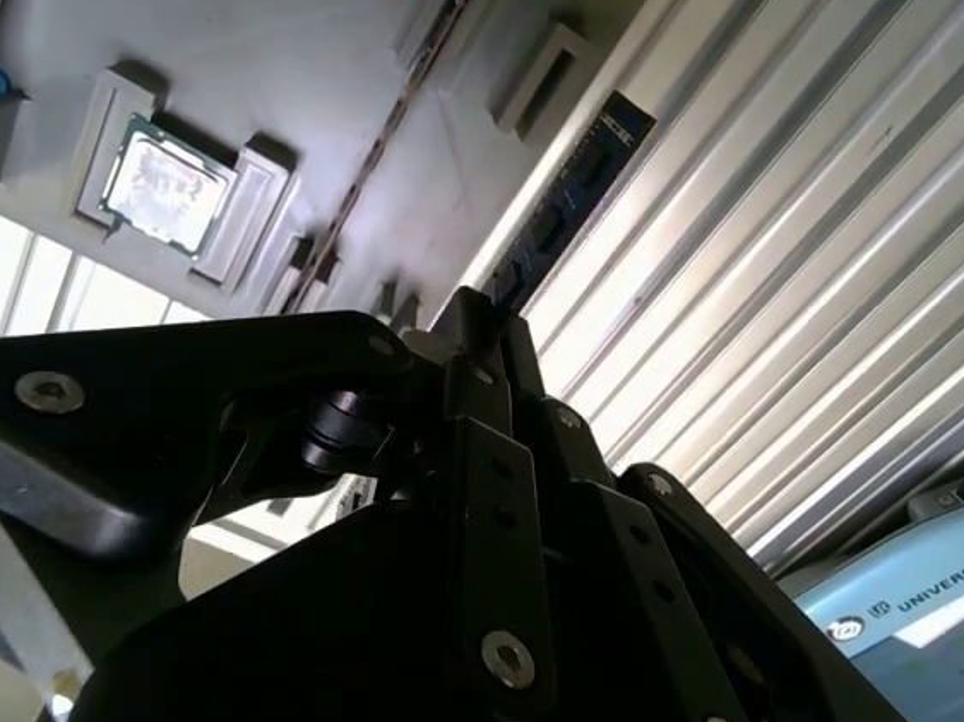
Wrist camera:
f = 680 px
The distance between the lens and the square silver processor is 22.8 centimeters.
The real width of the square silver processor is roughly 3.6 centimeters.
